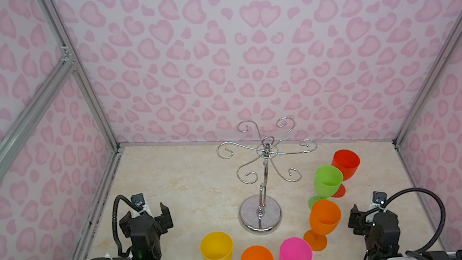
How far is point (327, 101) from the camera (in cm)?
111.9
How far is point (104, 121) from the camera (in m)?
1.15
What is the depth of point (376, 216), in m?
0.75
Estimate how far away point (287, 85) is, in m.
1.07
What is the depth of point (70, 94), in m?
0.98
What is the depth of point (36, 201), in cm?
82.6
